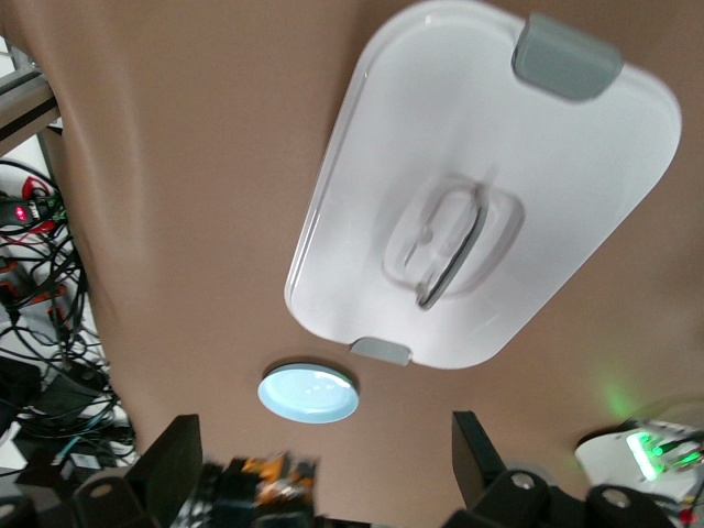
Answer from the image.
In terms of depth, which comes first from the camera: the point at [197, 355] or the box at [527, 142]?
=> The box at [527, 142]
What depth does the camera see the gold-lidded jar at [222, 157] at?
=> Not in view
